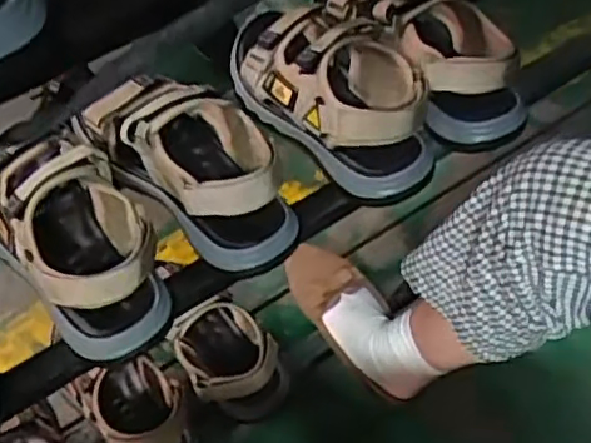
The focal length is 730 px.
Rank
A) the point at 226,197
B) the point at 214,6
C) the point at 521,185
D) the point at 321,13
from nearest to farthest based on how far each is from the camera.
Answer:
1. the point at 214,6
2. the point at 521,185
3. the point at 226,197
4. the point at 321,13

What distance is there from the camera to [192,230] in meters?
0.633

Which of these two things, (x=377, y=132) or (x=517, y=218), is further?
(x=377, y=132)

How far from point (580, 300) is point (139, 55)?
1.165 ft

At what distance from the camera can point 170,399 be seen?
79.4 centimetres

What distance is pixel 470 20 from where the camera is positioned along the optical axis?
769mm

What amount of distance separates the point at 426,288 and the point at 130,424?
40.8 cm

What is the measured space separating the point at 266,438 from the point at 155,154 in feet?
1.394

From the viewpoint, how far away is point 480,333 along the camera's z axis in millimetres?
638

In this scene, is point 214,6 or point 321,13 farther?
point 321,13

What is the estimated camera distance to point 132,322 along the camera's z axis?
0.578 m

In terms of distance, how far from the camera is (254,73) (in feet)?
2.446

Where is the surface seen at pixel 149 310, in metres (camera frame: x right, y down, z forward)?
(-0.118, 0.073, 0.586)

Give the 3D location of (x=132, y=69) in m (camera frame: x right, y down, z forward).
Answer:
(-0.089, -0.083, 0.394)

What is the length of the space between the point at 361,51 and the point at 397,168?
0.125 m

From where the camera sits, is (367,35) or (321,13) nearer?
(367,35)

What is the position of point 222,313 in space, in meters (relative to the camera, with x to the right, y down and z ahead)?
(-0.091, 0.114, 0.898)

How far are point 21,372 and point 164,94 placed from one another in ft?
0.910

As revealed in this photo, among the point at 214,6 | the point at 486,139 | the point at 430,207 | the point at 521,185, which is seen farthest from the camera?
the point at 430,207

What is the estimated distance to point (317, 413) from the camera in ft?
2.987

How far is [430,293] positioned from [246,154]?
0.209 metres

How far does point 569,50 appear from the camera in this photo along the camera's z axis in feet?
2.683

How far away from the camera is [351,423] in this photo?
37.27 inches
